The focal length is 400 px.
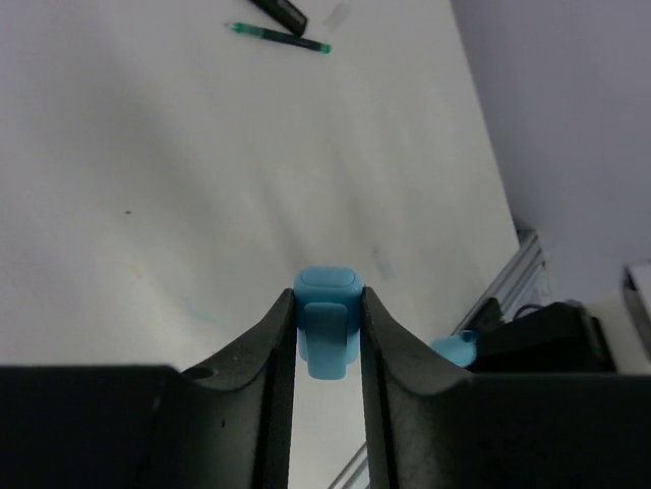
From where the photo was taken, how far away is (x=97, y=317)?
0.290m

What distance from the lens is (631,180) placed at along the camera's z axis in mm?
616

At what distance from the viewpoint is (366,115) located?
1.561 ft

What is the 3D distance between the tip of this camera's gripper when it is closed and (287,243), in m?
0.254

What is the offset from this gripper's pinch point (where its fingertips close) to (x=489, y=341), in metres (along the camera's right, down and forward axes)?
(0.099, 0.040, 0.094)

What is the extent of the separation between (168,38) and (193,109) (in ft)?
0.194

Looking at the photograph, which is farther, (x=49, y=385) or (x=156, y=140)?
(x=156, y=140)

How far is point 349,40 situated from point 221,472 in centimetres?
48.7

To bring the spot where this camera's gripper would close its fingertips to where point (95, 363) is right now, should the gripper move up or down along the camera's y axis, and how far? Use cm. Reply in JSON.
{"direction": "down", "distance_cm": 6.7}

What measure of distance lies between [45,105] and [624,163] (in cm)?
73.5

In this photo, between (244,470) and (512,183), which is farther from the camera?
(512,183)

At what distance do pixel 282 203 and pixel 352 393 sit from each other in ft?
0.752

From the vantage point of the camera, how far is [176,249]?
0.328 meters

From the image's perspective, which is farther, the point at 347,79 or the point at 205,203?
the point at 347,79

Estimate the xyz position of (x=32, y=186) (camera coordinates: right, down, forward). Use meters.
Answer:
(-0.202, -0.040, 0.266)

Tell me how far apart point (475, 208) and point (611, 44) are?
0.286m

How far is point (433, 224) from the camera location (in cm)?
55.8

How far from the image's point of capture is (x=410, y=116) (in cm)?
53.0

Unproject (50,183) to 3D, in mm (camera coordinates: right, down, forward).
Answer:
(-194, -43, 273)

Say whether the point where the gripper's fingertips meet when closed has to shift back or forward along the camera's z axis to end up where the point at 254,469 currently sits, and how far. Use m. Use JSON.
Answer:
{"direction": "back", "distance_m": 0.081}

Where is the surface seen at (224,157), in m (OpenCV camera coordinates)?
(-0.096, -0.079, 0.357)

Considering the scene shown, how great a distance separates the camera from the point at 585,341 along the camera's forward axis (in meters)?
0.213

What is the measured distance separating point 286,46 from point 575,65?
1.497 feet

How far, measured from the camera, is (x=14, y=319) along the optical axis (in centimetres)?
25.9

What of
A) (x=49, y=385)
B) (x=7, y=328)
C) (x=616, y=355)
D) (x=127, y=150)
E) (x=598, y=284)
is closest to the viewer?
(x=49, y=385)

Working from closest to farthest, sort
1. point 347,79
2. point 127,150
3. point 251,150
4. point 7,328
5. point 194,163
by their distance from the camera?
1. point 7,328
2. point 127,150
3. point 194,163
4. point 251,150
5. point 347,79

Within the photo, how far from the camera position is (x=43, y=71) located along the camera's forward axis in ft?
0.891
